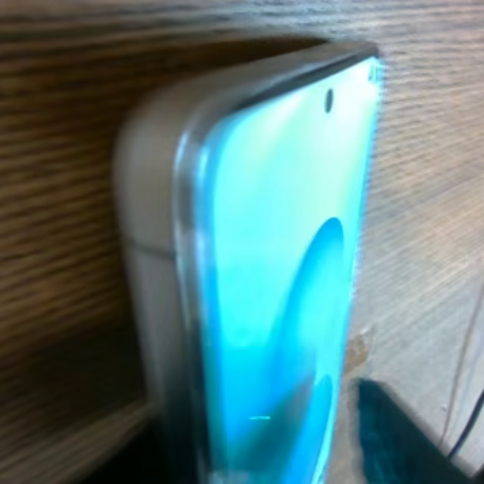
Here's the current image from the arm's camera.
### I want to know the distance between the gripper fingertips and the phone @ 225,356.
34 mm from the fingertips.

